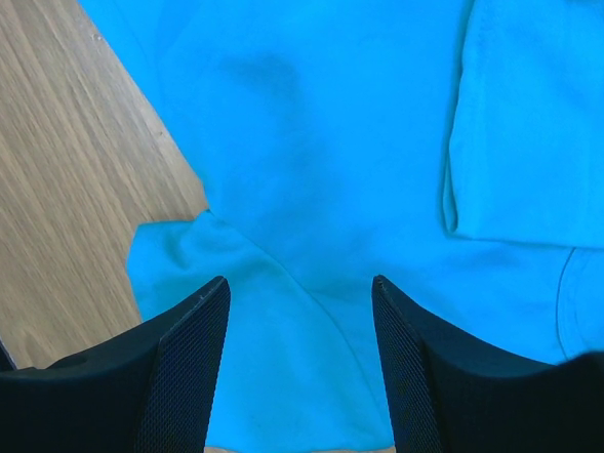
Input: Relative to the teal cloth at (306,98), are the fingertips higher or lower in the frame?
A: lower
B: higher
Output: A
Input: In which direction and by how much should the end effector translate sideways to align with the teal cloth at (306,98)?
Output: right by 0.1 inches
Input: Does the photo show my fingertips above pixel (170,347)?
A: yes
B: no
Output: A
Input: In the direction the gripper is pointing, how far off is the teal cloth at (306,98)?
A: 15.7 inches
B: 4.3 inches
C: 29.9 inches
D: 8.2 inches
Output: B
